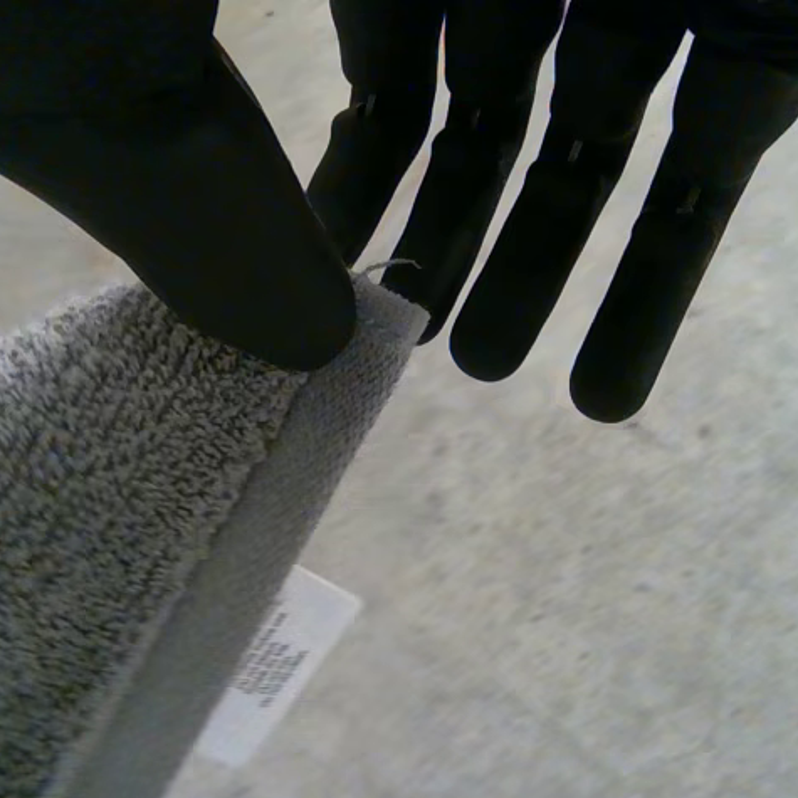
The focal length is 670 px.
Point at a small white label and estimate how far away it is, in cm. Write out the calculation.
Pixel: (274, 664)
Opposite edges: (228, 765), (329, 583)
Size in pixels = sqrt((329 - 228)^2 + (765 - 583)^2) = 208 px
Real size: about 19.3 cm
Distance from the camera = focal length * real size / size in pixels = 670 * 19.3 / 208 = 62.2 cm
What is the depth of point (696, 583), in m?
0.57
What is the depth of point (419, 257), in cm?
15.3
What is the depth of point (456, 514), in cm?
61.8
